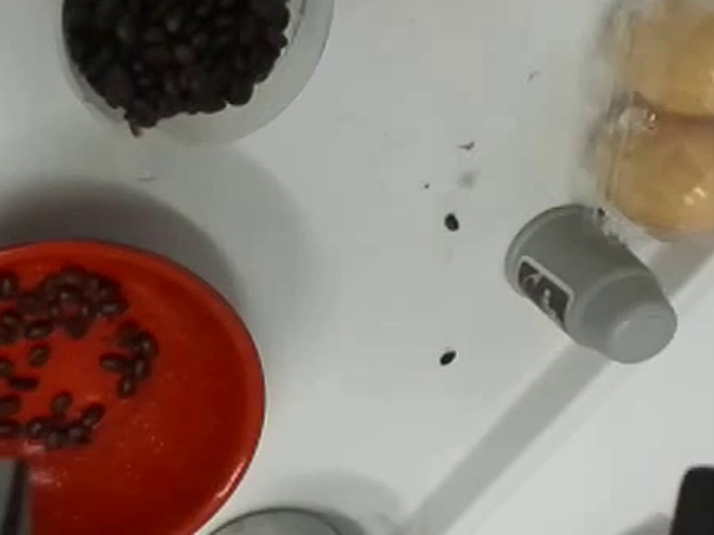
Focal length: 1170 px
The surface at [32, 460] lies at a distance from the surface at [243, 88] of about 20.5 centimeters.
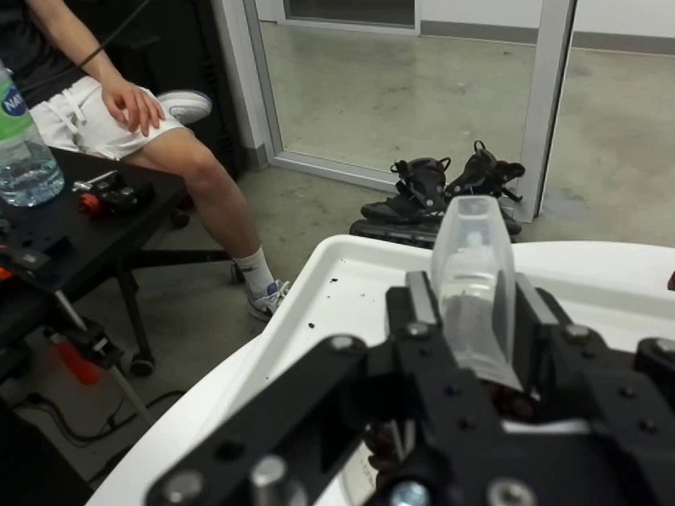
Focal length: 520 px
The surface at [569, 151] lies at a distance from the surface at [102, 71] of about 170.5 centimeters.
